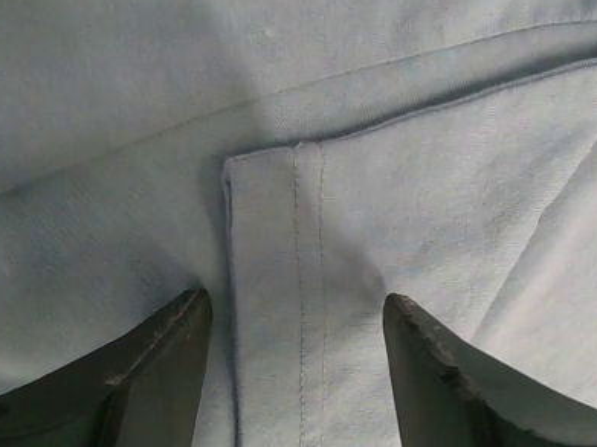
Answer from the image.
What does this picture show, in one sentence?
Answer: It shows a close-up of grey stitched fabric with two dark gripper fingers reaching in from the bottom corners.
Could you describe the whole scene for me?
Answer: Plain grey fabric fills the view, with a folded or overlapping piece whose corner sits near the middle and shows two lines of stitching. A long seam or crease runs across the fabric above it. Two dark gripper fingers reach in from the bottom left and bottom right.
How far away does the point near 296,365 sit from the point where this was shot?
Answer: about 162 millimeters
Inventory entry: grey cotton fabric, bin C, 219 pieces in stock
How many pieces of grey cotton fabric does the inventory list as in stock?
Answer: The inventory lists 219 pieces in stock.
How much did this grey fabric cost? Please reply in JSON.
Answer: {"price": null, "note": "The photo doesn't show what the fabric cost, so I can't tell."}
